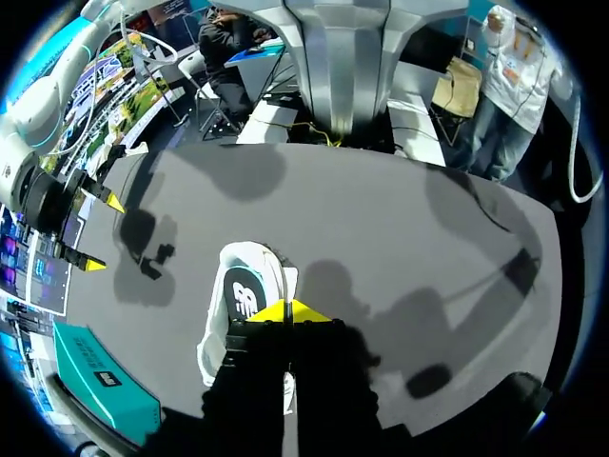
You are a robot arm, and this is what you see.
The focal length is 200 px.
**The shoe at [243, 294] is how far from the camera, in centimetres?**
22.0 centimetres

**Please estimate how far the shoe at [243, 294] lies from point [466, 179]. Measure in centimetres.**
47.4 centimetres

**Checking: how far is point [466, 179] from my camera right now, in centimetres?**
31.2 centimetres

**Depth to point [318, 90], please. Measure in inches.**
22.0 inches

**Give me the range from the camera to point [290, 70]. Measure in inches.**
30.8 inches

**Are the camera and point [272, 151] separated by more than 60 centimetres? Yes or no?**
no

